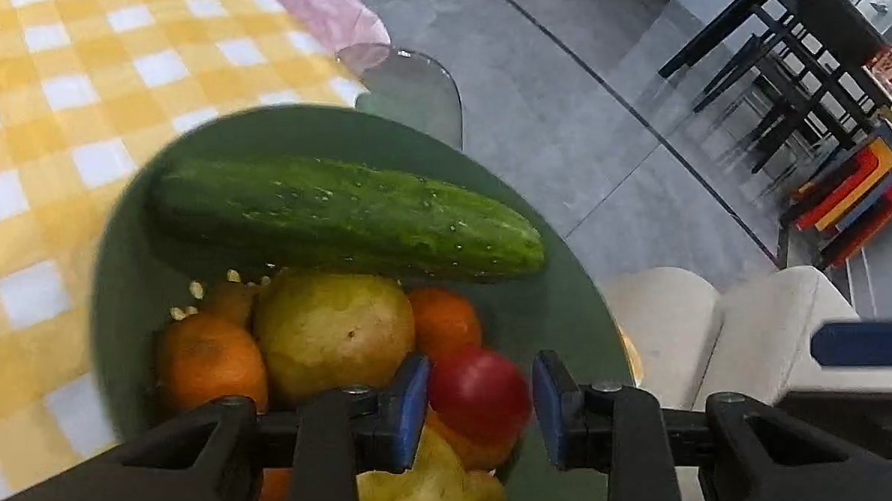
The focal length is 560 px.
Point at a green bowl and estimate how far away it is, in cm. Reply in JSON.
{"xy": [145, 270], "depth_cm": 15.8}
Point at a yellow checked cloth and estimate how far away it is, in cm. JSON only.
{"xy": [58, 33], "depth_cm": 24.7}
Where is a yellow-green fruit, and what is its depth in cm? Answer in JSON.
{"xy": [325, 328], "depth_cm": 18.6}
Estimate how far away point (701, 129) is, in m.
2.25
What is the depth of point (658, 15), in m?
3.49
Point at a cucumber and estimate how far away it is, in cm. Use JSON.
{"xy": [307, 213], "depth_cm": 17.4}
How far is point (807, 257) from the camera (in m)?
1.98
